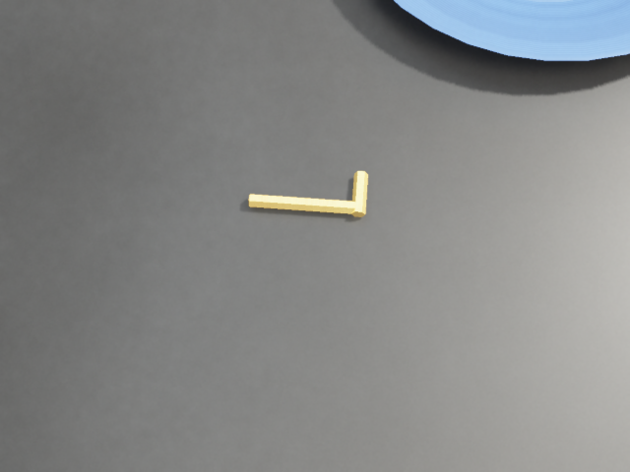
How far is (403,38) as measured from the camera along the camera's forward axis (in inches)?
18.91

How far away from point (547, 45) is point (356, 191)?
114 mm

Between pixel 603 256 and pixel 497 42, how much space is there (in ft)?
0.362

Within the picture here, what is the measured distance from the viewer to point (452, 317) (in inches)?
16.53

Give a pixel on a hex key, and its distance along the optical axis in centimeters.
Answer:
(319, 204), 43.7 centimeters

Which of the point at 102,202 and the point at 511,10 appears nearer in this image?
the point at 102,202

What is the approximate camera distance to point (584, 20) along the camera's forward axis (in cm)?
47.1

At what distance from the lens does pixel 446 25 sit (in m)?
0.461

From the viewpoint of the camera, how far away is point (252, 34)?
48.2 cm

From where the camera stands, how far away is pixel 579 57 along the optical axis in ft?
1.482

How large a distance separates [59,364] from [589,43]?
0.916 ft

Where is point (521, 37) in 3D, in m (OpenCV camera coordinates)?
(0.097, -0.093, 0.461)

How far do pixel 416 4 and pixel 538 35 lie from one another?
0.059 meters

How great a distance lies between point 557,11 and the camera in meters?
0.478

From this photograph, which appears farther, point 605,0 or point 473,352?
point 605,0

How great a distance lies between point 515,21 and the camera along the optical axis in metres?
0.470

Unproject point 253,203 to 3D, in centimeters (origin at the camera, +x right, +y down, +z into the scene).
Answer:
(-2.7, -1.5, 43.8)

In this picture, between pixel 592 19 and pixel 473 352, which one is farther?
pixel 592 19
